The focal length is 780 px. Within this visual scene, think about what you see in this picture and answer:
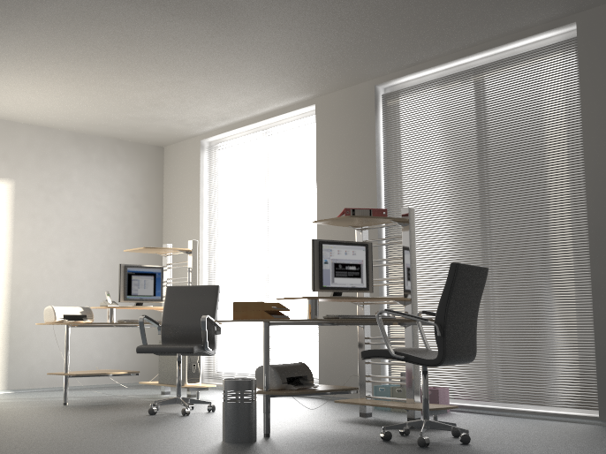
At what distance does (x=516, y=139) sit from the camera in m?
6.31

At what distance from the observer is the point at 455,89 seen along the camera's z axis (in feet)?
22.2

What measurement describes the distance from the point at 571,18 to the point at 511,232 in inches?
66.1

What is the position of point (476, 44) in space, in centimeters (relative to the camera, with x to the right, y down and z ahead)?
(143, -151, 653)

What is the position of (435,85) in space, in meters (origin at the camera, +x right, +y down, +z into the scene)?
(1.17, -1.25, 6.94)

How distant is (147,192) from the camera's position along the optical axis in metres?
9.75

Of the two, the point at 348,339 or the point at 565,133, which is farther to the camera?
the point at 348,339

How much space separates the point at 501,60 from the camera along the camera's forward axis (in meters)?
6.46

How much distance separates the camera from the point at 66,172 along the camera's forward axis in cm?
903

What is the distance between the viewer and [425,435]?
4971mm

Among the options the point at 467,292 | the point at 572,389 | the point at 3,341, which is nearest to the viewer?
the point at 467,292

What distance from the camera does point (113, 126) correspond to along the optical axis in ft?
29.4

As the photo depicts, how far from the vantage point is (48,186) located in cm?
886

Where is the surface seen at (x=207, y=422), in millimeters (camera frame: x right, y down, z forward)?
(-694, 1416, 5647)

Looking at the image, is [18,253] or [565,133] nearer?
[565,133]

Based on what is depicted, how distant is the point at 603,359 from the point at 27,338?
5.92 m

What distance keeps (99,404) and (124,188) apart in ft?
10.7

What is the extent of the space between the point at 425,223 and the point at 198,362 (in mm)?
2533

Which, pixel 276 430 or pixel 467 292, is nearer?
pixel 467 292

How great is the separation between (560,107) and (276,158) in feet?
11.3

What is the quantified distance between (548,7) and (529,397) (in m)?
2.91

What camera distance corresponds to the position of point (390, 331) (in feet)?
23.2

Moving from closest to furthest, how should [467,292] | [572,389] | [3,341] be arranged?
[467,292] → [572,389] → [3,341]
